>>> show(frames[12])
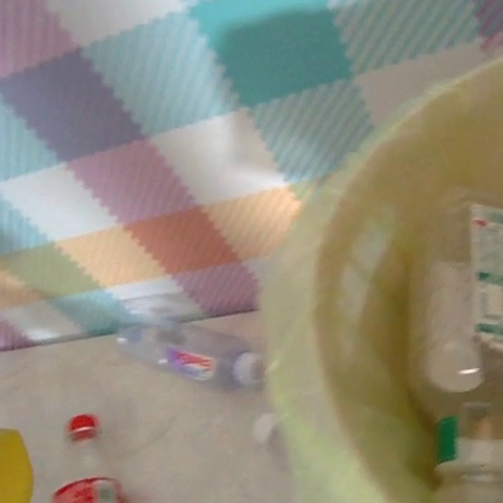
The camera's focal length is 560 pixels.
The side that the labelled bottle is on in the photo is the right.
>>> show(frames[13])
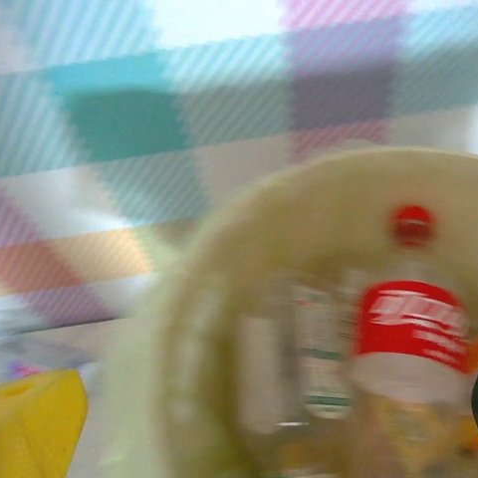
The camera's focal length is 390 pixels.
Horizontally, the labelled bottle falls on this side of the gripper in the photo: right
